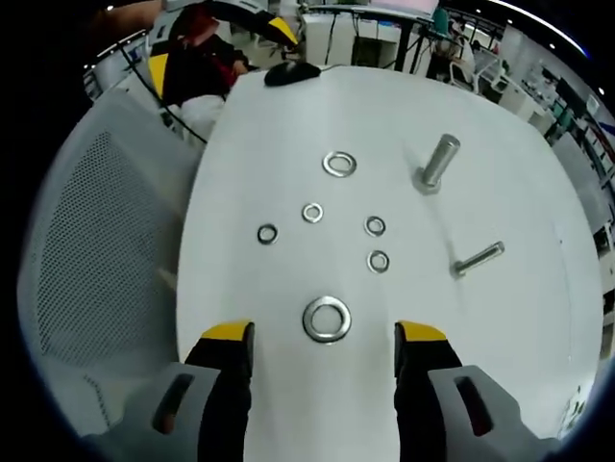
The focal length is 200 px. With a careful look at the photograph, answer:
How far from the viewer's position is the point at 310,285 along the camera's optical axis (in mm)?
151

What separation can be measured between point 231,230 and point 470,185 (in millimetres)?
276

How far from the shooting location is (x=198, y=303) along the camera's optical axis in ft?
0.470

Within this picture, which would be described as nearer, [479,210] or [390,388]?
[390,388]

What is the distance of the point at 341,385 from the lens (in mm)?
119

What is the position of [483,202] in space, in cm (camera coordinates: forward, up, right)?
(18.5, 4.1, 20.9)

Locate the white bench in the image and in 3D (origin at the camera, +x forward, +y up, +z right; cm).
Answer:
(289,115), at (24.0, 16.1, -3.3)

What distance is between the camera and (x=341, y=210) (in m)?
0.178

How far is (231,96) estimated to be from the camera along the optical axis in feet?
0.916

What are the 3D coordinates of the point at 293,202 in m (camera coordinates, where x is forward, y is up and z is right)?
(0.181, 0.030, -0.019)

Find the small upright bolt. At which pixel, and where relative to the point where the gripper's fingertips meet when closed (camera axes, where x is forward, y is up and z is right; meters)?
[478, 258], offset (-0.005, 0.044, 0.123)

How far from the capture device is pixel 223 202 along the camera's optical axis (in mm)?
183

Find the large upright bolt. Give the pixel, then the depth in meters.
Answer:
(437, 164), 0.156 meters

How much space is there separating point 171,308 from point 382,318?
18.4 centimetres

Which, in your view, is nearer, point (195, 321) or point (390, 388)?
point (390, 388)

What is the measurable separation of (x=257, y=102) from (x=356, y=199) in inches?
9.09

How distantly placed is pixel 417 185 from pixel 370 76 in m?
0.298

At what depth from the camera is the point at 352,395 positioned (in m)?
0.115

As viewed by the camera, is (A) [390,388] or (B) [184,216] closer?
(A) [390,388]

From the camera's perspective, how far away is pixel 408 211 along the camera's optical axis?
0.583 feet
